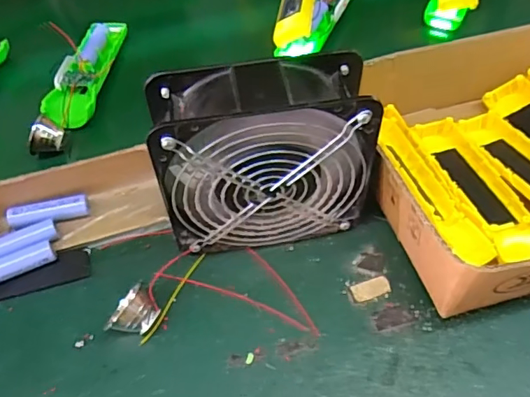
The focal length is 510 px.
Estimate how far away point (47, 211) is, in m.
0.430
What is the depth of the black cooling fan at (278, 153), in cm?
37.9
